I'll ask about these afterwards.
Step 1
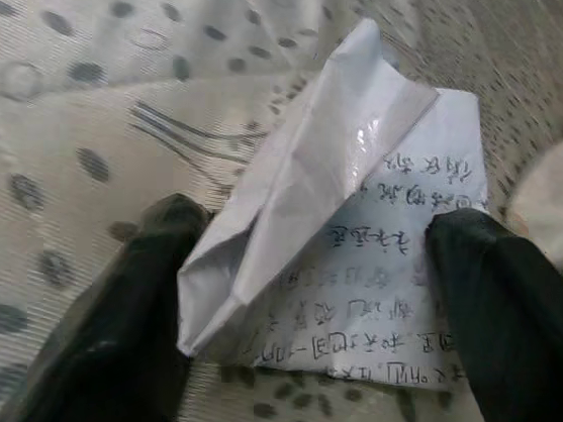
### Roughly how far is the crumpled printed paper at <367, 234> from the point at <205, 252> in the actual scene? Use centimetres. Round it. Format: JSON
{"value_cm": 5}

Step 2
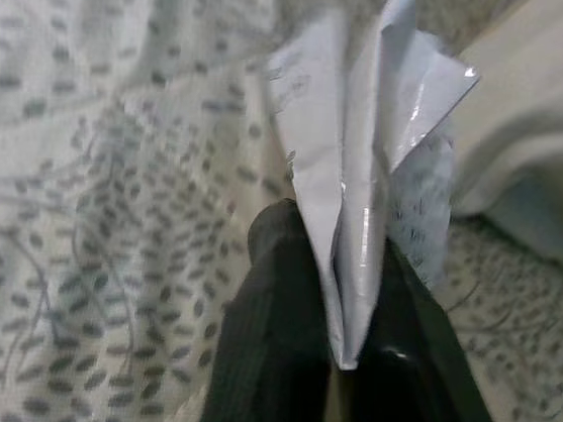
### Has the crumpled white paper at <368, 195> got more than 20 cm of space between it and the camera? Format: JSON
{"value": false}

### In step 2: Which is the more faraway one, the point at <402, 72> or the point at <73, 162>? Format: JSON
{"value": "point at <73, 162>"}

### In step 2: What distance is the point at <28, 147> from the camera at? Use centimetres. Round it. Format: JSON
{"value_cm": 12}

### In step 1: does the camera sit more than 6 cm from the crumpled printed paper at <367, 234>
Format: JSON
{"value": true}

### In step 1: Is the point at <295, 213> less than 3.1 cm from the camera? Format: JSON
{"value": false}

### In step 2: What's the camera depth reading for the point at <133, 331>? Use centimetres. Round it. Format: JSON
{"value_cm": 10}

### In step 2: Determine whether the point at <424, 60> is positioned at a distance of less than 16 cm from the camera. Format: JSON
{"value": true}

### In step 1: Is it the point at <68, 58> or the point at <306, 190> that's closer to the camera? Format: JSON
{"value": "point at <306, 190>"}

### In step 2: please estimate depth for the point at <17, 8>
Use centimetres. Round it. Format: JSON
{"value_cm": 16}

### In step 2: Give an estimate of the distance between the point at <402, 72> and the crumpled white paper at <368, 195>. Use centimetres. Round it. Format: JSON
{"value_cm": 3}

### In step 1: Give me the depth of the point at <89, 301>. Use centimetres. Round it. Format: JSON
{"value_cm": 7}

